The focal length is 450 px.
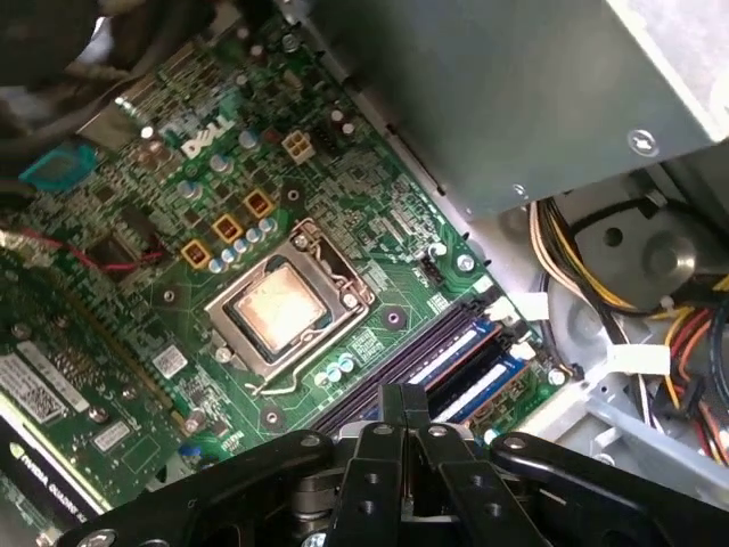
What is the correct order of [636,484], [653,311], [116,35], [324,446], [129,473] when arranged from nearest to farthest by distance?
1. [636,484]
2. [324,446]
3. [116,35]
4. [129,473]
5. [653,311]

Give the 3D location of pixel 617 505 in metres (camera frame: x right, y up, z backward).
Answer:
(0.049, -0.044, -0.086)

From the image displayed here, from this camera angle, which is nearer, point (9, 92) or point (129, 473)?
point (9, 92)

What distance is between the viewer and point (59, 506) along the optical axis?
5.62 inches

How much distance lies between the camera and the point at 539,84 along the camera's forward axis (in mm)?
103

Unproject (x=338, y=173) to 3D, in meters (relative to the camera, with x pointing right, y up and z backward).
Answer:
(-0.013, 0.050, -0.212)

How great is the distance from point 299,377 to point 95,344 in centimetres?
8.9

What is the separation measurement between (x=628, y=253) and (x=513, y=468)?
172 mm

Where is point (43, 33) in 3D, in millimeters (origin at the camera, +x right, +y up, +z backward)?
(-85, 65, -118)

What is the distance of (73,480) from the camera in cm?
14.1

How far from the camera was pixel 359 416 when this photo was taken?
0.682 ft

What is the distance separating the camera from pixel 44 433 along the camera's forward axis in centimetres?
14.1

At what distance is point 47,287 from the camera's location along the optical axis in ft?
0.63

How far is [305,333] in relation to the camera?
0.684ft

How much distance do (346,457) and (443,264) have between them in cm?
12.4

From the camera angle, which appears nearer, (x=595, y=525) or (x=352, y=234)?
(x=595, y=525)

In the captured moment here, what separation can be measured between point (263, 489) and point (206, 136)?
16.8 cm

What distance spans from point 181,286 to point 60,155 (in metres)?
0.07

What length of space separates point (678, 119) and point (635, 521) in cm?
7.3

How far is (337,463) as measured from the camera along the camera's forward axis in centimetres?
11.1

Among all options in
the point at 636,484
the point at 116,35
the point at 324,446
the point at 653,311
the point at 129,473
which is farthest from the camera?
the point at 653,311

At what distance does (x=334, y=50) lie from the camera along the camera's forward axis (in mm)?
210

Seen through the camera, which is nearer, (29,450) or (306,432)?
(306,432)
